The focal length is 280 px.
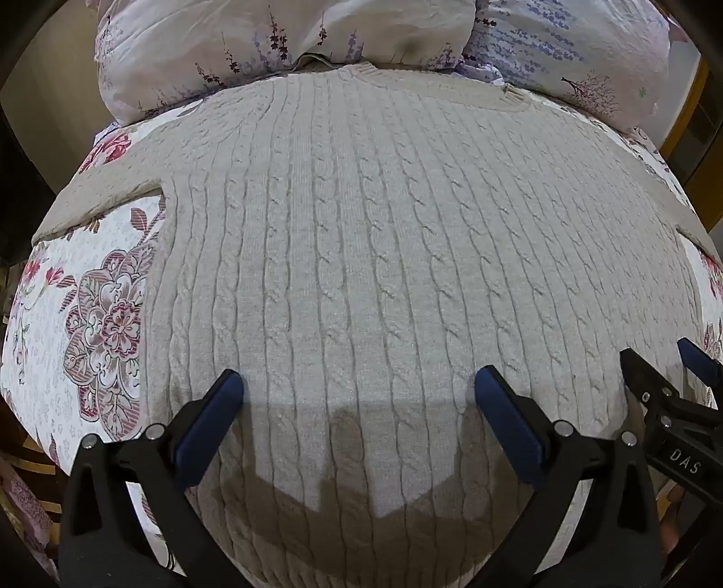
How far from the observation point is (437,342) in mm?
124

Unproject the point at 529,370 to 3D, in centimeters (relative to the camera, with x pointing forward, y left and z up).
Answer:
(11.7, -8.3, -3.7)

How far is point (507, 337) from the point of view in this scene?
0.124 metres

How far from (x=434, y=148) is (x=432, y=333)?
14.0cm

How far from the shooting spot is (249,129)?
18.8 cm

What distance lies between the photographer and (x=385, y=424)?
0.109 meters

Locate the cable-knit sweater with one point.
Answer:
(362, 253)

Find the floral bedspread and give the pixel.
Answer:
[91,290]

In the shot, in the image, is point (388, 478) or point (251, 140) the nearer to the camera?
point (388, 478)

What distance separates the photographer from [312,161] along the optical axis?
17.0 centimetres

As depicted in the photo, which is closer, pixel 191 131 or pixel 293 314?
pixel 293 314

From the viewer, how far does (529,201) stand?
0.530 ft

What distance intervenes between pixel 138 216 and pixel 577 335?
1.031 feet

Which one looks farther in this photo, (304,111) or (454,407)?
(304,111)

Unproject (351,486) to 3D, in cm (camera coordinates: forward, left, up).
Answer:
(9.7, 0.5, -8.0)

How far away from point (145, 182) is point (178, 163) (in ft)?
0.111

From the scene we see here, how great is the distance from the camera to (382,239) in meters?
0.146

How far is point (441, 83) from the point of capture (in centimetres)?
23.1

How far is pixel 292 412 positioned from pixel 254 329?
43mm
